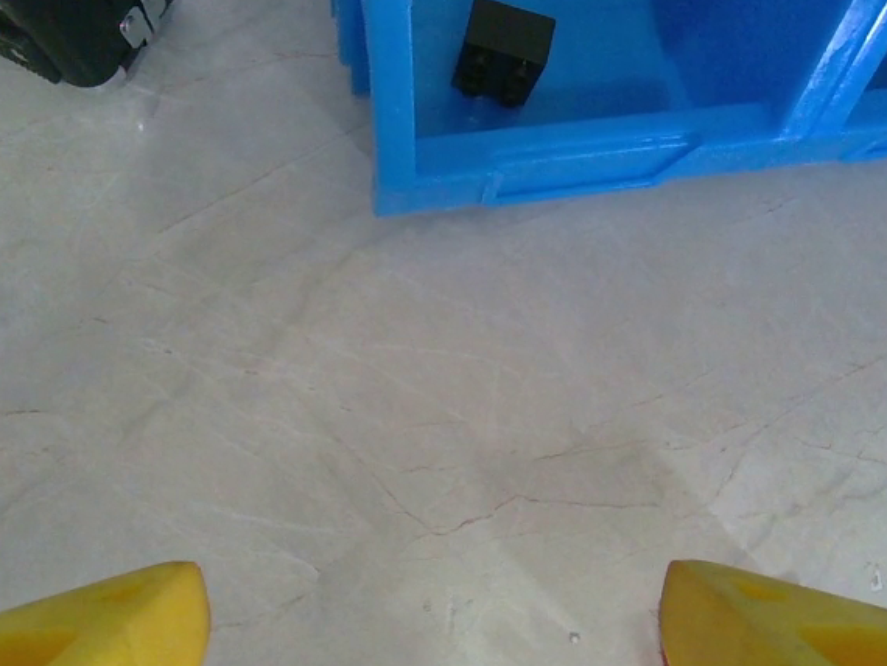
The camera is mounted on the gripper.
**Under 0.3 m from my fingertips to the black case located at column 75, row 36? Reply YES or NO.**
YES

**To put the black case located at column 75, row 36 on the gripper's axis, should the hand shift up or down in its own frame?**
up

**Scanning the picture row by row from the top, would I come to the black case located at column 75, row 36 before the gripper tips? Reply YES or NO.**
YES

